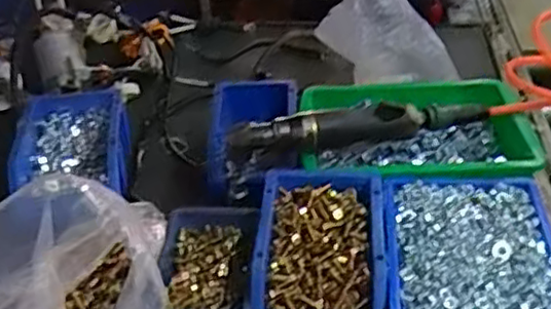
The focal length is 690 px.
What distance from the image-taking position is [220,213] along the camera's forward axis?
0.69 meters

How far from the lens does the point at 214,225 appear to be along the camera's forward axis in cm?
68.7

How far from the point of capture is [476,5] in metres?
1.21

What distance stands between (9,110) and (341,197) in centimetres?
49.4

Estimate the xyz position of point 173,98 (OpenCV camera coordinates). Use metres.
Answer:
(-0.140, -0.078, 0.942)

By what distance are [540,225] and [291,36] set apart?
555 mm

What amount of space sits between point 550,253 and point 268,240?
0.25 metres

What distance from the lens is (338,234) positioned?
0.62m

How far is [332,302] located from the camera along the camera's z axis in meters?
0.58

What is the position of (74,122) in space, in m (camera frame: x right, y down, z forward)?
(-0.249, -0.039, 0.849)

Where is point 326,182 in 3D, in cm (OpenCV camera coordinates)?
(5.0, 2.7, 67.9)

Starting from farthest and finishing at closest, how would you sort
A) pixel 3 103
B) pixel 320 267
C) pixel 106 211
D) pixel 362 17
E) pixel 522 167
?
pixel 3 103 → pixel 362 17 → pixel 522 167 → pixel 320 267 → pixel 106 211

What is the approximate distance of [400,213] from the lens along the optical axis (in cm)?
64.2

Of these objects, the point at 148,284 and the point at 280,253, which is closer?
the point at 148,284

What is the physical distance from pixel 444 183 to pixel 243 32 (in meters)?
0.57

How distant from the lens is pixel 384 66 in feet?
2.78

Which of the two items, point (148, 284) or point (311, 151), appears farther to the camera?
point (311, 151)

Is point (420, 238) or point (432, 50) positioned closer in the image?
point (420, 238)

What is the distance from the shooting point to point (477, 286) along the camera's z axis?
0.56m

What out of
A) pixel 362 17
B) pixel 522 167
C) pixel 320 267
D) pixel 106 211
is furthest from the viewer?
pixel 362 17

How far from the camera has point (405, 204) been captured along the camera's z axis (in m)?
0.65

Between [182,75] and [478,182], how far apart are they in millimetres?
472

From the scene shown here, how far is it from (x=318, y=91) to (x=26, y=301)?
41.5 centimetres
